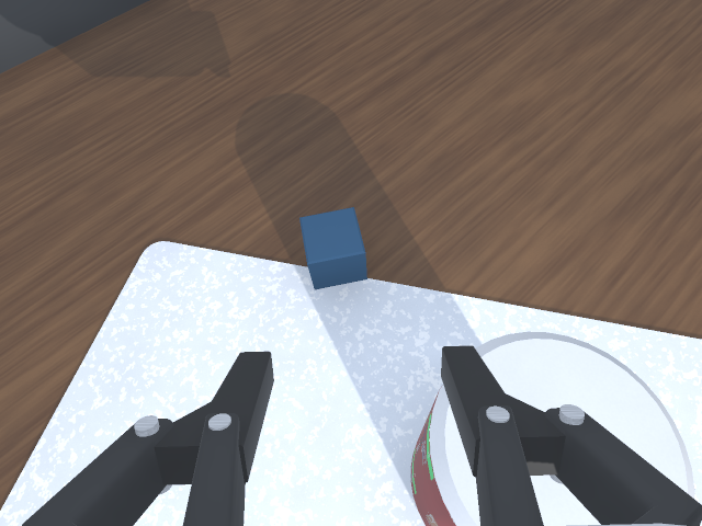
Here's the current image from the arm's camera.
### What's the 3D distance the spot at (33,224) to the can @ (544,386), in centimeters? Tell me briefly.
Around 35.5 cm, point to point.

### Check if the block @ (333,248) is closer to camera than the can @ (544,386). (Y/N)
N

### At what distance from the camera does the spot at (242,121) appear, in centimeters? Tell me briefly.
Maybe 36.9 cm.

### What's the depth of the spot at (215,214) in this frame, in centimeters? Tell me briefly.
Looks like 32.1 cm.

